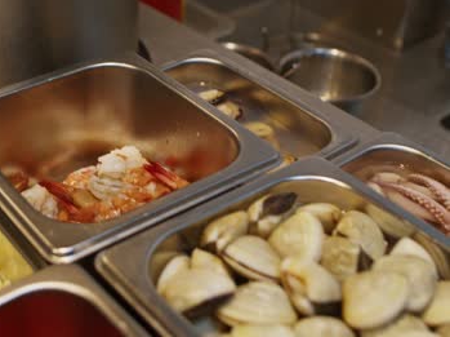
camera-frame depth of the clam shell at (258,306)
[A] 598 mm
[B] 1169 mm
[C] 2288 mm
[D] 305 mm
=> A
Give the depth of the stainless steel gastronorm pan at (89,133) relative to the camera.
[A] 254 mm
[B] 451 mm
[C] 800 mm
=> C
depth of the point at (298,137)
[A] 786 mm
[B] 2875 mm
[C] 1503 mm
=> A
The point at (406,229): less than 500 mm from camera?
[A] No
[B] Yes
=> A
